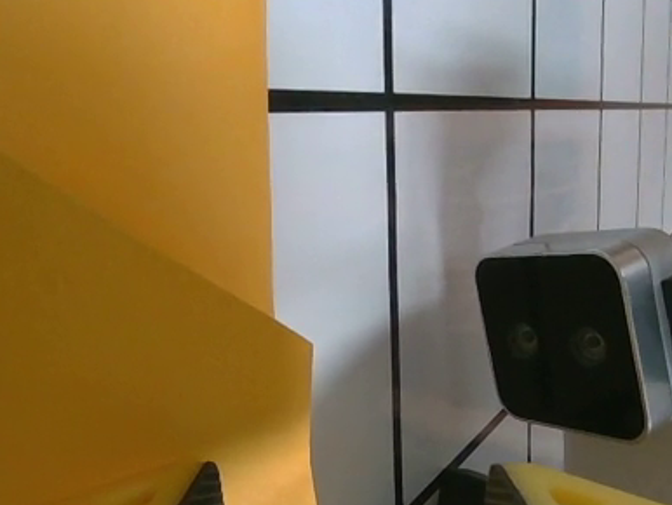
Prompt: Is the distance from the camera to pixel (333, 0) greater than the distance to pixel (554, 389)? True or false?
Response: False

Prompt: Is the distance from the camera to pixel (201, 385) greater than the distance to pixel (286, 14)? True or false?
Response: False

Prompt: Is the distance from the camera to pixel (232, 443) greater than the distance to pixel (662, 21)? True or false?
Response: False

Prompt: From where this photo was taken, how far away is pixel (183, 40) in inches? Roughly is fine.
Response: 4

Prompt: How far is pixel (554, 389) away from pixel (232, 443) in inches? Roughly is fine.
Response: 3

